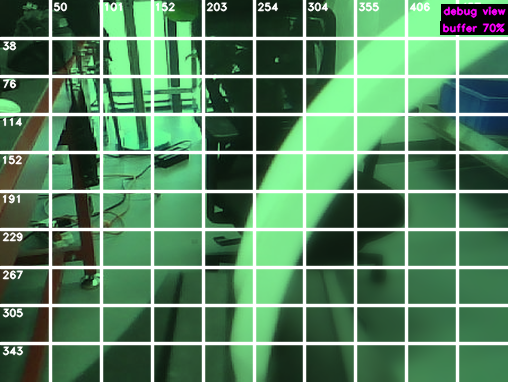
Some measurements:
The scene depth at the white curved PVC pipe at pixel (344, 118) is 79 millimeters.
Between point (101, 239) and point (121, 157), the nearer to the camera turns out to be point (101, 239).
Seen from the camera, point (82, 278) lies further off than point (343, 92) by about 1818 millimeters.
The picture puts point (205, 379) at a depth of 82 millimeters.
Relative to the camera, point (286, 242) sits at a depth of 84 millimeters.
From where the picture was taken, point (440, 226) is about 2224 millimeters away.
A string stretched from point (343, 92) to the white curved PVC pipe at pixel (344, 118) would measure 6 millimeters.
